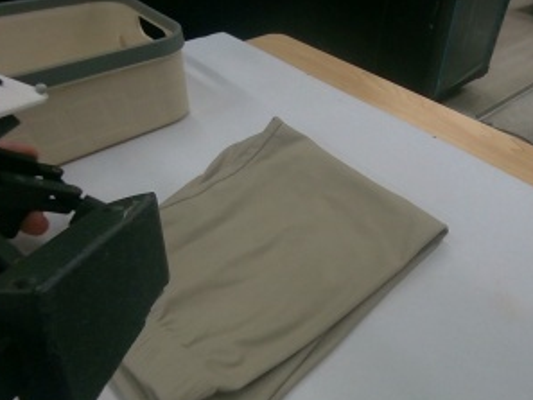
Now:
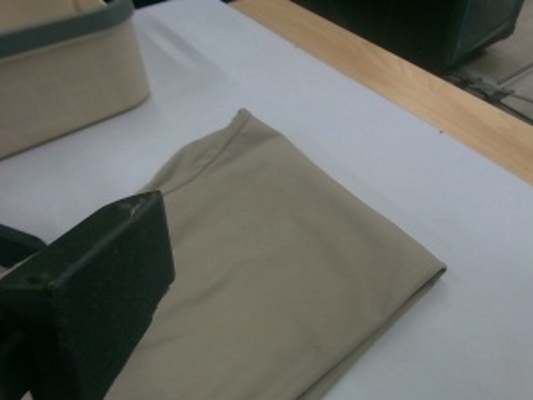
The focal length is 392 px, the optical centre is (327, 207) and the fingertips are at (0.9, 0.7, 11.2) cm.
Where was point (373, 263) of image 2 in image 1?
[390, 225]
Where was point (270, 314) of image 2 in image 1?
[310, 265]
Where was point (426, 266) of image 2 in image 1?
[432, 225]
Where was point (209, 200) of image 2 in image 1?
[253, 185]
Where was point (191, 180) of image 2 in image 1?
[236, 171]
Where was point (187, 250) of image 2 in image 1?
[239, 222]
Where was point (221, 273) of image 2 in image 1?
[268, 238]
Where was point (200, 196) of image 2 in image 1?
[245, 183]
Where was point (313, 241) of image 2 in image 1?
[340, 213]
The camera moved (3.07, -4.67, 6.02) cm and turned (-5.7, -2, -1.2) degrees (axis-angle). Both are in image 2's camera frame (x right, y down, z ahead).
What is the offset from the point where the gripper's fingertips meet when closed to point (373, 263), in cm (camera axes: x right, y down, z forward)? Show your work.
In image 1: (390, 225)
Lens distortion: small
With the camera's turn undone = (390, 225) rotated by (5.7, 2, 1.2) degrees = (404, 187)
Disparity in y = 187 - 263 = -76 px
Pixels from centre = 187 - 207 = -20 px
Depth = (focal length * move down - pixels from centre * move ahead) / disparity = (392 * (-4.67) - (-20) * 6.02) / (-76) = (-1830.64 - (-120.4)) / (-76) = -1710.24 / (-76) = 22.5 cm
Right of the camera = (x - centre x) * depth / focal length = (373 - 327) * 22.5 / 392 = 2.6 cm
Down from the camera = (y - centre y) * depth / focal length = (263 - 207) * 22.5 / 392 = 3.2 cm
Offset = (right, down, depth) - fingertips = (2.6, 3.2, 22.5) - (0.9, 0.7, 11.2) = (1.7, 2.5, 11.3) cm
Between the fingers? no
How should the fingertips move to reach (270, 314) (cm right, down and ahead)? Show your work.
In image 1: (310, 265)
Lens distortion: small
With the camera's turn undone = (310, 265) rotated by (5.7, 2, 1.2) degrees = (323, 225)
Disparity in y = 225 - 314 = -89 px
Pixels from centre = 225 - 207 = 18 px
Depth = (focal length * move down - pixels from centre * move ahead) / disparity = (392 * (-4.67) - 18 * 6.02) / (-89) = (-1830.64 - 108.36) / (-89) = -1939 / (-89) = 21.8 cm
Right of the camera = (x - centre x) * depth / focal length = (270 - 327) * 21.8 / 392 = -3.2 cm
Down from the camera = (y - centre y) * depth / focal length = (314 - 207) * 21.8 / 392 = 6.0 cm
Offset = (right, down, depth) - fingertips = (-3.2, 6.0, 21.8) - (0.9, 0.7, 11.2) = (-4.1, 5.3, 10.6) cm
Between the fingers? no
